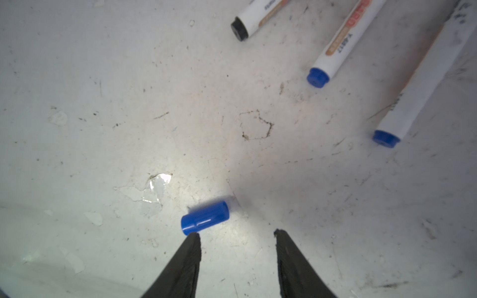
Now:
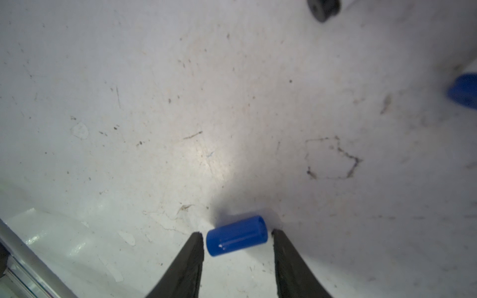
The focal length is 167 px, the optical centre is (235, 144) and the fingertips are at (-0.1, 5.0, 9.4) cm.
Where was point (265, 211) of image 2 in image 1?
[216, 170]
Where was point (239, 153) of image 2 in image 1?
[196, 126]
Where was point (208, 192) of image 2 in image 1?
[173, 160]
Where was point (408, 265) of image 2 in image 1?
[309, 195]
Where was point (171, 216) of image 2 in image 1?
[140, 187]
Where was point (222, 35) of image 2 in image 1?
[183, 46]
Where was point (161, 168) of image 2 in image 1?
[133, 145]
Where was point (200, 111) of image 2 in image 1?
[167, 97]
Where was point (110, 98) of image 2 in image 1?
[93, 90]
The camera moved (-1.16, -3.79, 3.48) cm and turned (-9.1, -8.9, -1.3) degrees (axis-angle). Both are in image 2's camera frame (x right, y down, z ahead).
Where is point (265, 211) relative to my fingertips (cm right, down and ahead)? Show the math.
Same point in image 1: (216, 170)
Lens distortion: small
Without the rotation = (216, 170) rotated by (9.1, 8.9, 1.3) degrees = (242, 143)
Disparity in y = 143 - 211 = -68 px
Pixels from centre = 143 - 144 = -1 px
Depth = (focal length * move down - pixels from centre * move ahead) / disparity = (167 * (-3.79) - (-1) * 3.48) / (-68) = (-632.93 - (-3.48)) / (-68) = -629.45 / (-68) = 9.3 cm
Right of the camera: about 1.7 cm
Down from the camera: about 3.5 cm
From the fingertips = (right, down, depth) - fingertips = (1.7, 3.5, 9.3) - (-0.1, 5.0, 9.4) = (1.8, -1.5, -0.1) cm
Is that point where the fingertips would close? maybe
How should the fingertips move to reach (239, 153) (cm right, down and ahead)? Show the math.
Same point in image 1: (196, 126)
Lens distortion: small
Without the rotation = (196, 126) rotated by (9.1, 8.9, 1.3) degrees = (223, 99)
Disparity in y = 99 - 153 = -54 px
Pixels from centre = 99 - 144 = -45 px
Depth = (focal length * move down - pixels from centre * move ahead) / disparity = (167 * (-3.79) - (-45) * 3.48) / (-54) = (-632.93 - (-156.6)) / (-54) = -476.33 / (-54) = 8.8 cm
Right of the camera = (x - centre x) * depth / focal length = (239 - 235) * 8.8 / 167 = 0.2 cm
Down from the camera = (y - centre y) * depth / focal length = (153 - 144) * 8.8 / 167 = 0.5 cm
From the fingertips = (right, down, depth) - fingertips = (0.2, 0.5, 8.8) - (-0.1, 5.0, 9.4) = (0.3, -4.5, -0.6) cm
Is that point where the fingertips would close? no
